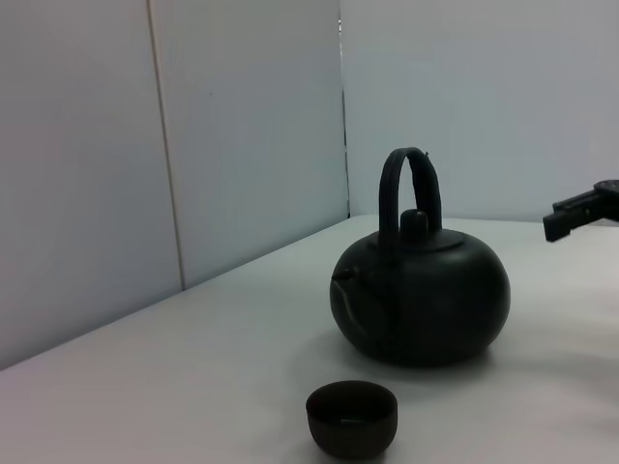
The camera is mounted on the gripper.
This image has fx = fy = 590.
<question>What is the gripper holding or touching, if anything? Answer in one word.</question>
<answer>Nothing</answer>
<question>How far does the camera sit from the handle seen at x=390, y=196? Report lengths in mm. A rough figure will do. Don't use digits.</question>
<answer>four hundred one millimetres</answer>
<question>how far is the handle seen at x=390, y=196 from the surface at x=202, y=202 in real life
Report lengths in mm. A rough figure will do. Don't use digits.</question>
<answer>three hundred twenty-three millimetres</answer>
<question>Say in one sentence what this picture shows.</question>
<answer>A black teapot with a tall looped handle sits near a small dark cup on a white surface.</answer>
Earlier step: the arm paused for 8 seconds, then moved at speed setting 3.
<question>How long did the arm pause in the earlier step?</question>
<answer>8 seconds</answer>
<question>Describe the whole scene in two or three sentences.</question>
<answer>A round black teapot with an arched handle and a small dark cup stand on a white tabletop. Pale, plain panels rise behind and to the left of them. Part of a dark object pokes in from the right edge.</answer>
